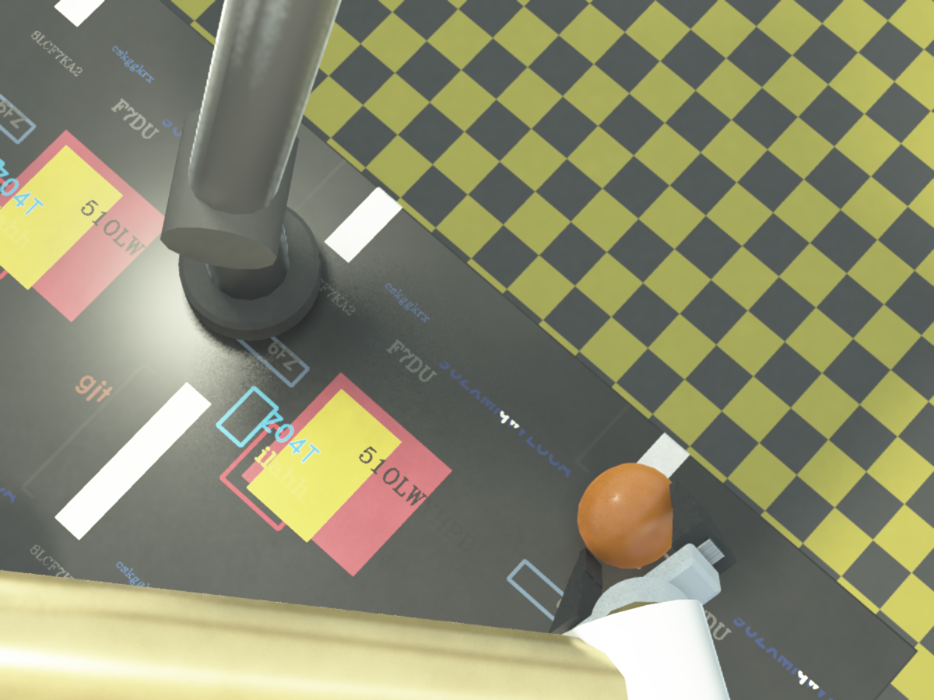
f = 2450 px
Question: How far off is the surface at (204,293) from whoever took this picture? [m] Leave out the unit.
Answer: 1.86

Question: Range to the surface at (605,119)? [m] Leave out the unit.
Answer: 2.81

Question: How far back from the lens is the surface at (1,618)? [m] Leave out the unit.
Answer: 1.34

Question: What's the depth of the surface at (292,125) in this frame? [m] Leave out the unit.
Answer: 1.53

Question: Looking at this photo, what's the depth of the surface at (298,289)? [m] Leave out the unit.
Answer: 1.86

